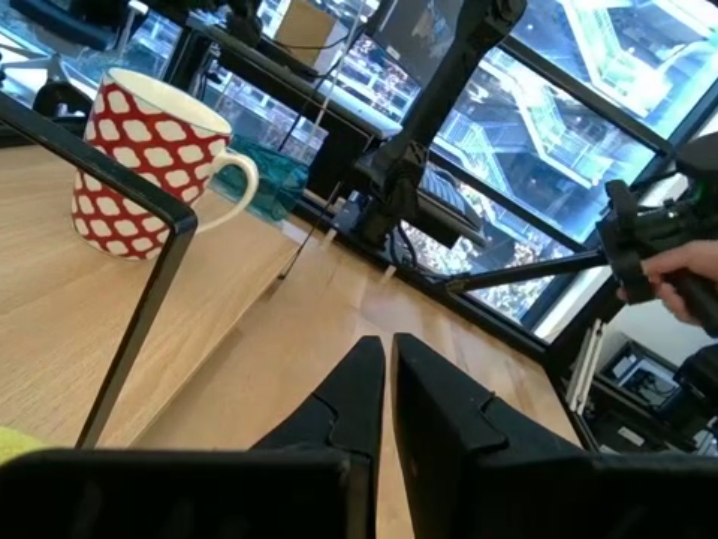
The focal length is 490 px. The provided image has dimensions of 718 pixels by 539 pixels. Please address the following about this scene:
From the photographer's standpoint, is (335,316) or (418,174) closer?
(335,316)

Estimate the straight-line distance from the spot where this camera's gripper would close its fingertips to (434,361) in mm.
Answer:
25

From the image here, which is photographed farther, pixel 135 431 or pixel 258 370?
pixel 258 370

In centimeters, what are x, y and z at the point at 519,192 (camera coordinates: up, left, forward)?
(35.4, -73.7, 225.6)

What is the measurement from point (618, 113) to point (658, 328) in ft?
5.65

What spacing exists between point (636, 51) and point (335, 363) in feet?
6.88

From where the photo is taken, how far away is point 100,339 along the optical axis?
25.2 cm

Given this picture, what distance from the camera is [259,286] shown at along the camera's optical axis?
1.281 feet

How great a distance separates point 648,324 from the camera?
3146mm

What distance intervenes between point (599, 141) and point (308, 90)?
67.66 inches

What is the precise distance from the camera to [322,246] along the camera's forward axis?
69.5 centimetres

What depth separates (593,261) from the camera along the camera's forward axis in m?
0.71

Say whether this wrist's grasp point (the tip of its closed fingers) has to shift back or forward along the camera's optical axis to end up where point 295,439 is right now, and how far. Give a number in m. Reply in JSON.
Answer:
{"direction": "back", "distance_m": 0.049}

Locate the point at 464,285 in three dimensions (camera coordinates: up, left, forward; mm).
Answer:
(-24, -162, 755)

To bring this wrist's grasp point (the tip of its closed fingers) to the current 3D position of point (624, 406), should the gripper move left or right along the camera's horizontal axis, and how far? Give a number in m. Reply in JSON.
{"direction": "right", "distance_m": 0.421}

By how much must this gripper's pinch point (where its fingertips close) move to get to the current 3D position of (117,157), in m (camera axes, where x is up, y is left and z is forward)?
(0.084, 0.145, 0.162)

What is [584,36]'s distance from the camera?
6.430ft

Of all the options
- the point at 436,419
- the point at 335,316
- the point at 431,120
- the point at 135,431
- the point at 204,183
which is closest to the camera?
the point at 436,419

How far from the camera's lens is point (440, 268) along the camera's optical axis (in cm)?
84.3

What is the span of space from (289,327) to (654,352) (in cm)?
331.9

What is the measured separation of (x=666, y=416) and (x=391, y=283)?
521mm

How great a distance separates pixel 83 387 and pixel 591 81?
87.75 inches

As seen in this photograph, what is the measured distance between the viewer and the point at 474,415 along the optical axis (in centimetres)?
6.6

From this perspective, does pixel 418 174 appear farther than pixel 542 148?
No

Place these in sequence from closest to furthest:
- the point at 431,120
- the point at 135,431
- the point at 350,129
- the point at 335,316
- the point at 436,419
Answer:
the point at 436,419 < the point at 135,431 < the point at 335,316 < the point at 431,120 < the point at 350,129

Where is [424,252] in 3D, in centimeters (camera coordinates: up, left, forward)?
(3.0, -11.5, 87.0)

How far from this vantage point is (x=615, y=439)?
2.608ft
